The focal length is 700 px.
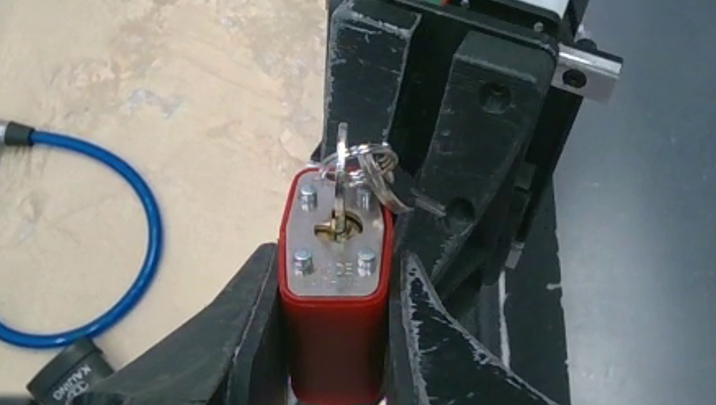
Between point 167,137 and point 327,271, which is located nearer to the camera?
point 327,271

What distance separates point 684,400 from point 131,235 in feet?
1.551

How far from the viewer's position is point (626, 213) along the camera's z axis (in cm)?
60.1

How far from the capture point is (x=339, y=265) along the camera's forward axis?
0.392 ft

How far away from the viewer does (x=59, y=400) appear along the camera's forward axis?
54.7 centimetres

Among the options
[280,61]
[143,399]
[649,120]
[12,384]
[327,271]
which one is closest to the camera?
[143,399]

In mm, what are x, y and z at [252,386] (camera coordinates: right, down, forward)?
(-12, 20, 80)

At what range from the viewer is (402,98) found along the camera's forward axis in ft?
0.592

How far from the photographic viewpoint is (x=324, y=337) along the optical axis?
0.119m

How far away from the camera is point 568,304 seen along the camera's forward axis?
57.1 centimetres

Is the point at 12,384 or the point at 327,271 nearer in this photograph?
the point at 327,271

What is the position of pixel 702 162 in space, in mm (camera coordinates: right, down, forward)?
(308, -36, 616)

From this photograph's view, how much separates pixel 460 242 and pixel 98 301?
489 millimetres

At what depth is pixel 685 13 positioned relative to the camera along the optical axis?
687mm

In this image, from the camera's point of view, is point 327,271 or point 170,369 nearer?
point 170,369

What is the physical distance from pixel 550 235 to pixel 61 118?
476 mm

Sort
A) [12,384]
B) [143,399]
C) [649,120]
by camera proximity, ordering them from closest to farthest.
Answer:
[143,399], [12,384], [649,120]

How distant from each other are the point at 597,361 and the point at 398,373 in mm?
511

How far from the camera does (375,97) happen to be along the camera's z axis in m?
0.179

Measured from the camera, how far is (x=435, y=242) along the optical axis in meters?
0.189

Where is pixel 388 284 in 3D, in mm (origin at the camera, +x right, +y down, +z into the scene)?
(5, 13, 117)

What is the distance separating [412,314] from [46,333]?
0.568m

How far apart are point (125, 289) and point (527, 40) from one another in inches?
20.33
